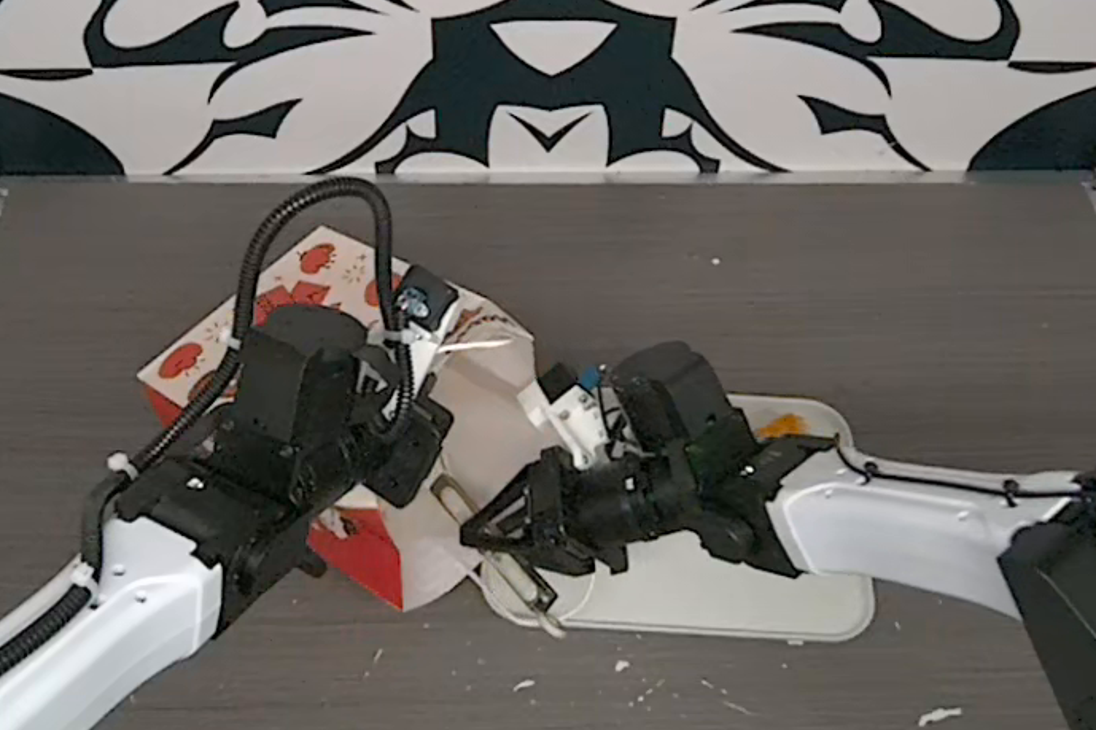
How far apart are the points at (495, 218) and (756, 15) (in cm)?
33.4
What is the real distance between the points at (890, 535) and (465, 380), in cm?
46.9
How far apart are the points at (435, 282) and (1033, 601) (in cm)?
37.1
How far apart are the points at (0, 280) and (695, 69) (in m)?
0.718
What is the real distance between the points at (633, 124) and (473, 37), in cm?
19.4
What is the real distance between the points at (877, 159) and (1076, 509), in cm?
77.2
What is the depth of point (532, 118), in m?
1.229
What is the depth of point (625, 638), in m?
0.924
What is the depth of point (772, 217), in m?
1.267
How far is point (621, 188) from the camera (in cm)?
126.0
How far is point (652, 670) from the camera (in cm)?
90.8
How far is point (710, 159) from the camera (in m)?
1.274
